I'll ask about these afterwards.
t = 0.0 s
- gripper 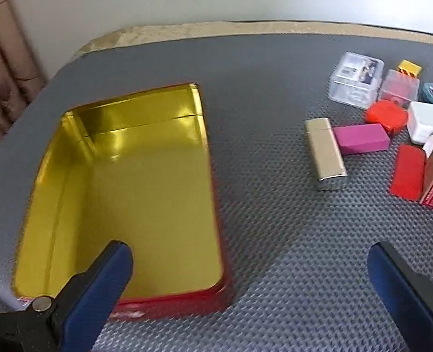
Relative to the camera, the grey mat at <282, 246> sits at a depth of 9.2 inches.
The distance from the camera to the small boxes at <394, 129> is 10.6 inches.
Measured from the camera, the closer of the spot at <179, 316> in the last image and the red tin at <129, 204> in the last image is the spot at <179, 316> in the last image.
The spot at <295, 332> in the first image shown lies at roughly 7.3 inches from the camera.
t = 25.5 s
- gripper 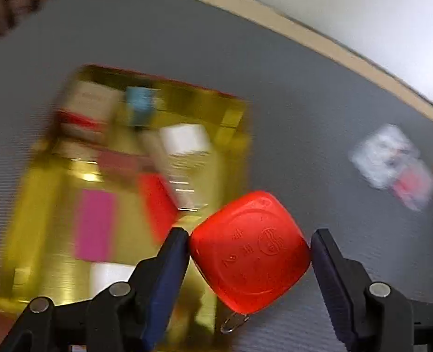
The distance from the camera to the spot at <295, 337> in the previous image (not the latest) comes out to 7.2 inches.
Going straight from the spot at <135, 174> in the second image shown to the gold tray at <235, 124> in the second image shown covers 4.3 inches.
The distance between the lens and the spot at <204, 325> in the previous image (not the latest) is 8.0 inches.
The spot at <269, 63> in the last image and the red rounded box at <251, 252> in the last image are 14.0 inches apart.
